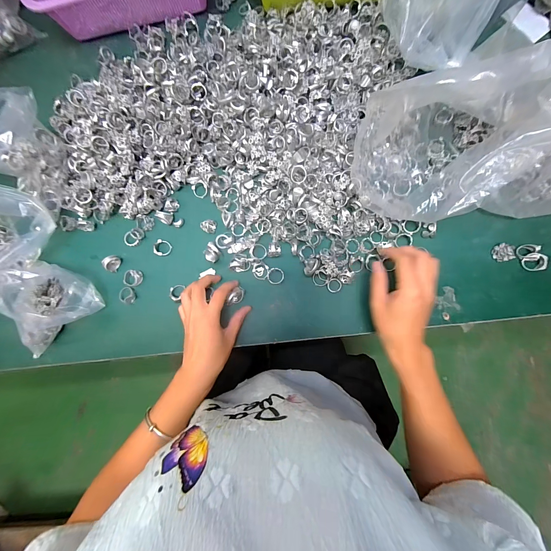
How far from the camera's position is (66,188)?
1.351 ft

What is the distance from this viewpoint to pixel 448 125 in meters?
0.41

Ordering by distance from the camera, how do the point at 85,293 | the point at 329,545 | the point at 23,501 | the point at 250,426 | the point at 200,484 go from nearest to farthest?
the point at 329,545 → the point at 200,484 → the point at 250,426 → the point at 85,293 → the point at 23,501

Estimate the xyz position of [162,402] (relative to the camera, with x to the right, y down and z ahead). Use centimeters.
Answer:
(-14.1, 15.9, 33.4)

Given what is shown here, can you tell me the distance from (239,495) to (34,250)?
0.43 meters

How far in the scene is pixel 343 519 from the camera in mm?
164

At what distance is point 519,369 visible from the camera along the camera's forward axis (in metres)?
1.03

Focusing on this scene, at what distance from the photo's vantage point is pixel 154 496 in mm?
184

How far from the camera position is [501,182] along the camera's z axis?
29.4 cm

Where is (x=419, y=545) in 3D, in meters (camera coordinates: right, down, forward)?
(0.084, 0.158, 0.156)

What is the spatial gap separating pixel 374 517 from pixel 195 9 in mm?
711

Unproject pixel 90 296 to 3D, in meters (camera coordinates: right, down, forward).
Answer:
(-0.268, 0.030, 0.386)

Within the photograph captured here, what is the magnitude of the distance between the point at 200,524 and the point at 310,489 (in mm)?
72

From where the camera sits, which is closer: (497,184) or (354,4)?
(497,184)

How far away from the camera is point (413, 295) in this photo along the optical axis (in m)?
0.29

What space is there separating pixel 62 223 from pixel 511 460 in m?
1.61

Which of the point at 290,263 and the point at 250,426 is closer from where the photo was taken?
the point at 250,426

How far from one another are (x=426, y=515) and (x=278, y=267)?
0.961 ft

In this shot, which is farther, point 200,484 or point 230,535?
point 200,484

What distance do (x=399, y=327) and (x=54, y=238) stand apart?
50.5cm

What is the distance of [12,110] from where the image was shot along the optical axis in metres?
0.34

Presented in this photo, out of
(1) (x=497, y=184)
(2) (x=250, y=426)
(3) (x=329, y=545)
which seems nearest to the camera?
(3) (x=329, y=545)

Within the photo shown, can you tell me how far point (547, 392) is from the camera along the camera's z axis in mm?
1042
